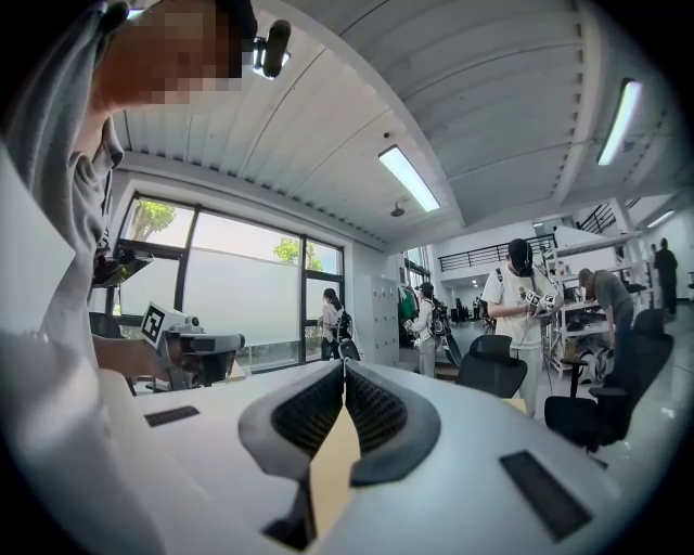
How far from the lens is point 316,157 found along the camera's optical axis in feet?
5.118

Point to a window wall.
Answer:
(228,292)

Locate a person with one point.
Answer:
[528,304]

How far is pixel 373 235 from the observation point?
3.570 m

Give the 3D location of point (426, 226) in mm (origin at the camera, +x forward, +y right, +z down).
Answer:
(3077, 1652, -1116)

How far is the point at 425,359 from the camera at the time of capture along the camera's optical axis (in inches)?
77.86

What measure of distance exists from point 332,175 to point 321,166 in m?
0.189

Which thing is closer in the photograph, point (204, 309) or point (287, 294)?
point (204, 309)

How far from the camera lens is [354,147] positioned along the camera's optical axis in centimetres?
144.6

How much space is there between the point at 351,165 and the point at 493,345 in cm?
213.5

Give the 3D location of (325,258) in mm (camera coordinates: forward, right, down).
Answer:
(3150, -387, -426)

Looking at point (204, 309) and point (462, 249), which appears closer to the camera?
point (204, 309)

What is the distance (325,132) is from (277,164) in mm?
691

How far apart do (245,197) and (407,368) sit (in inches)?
148.91

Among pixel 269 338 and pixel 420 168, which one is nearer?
pixel 420 168

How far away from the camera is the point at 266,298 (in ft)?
7.392

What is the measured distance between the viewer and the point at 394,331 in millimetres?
3026

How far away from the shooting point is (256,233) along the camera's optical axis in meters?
2.248

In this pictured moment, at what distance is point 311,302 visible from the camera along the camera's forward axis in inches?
107.61
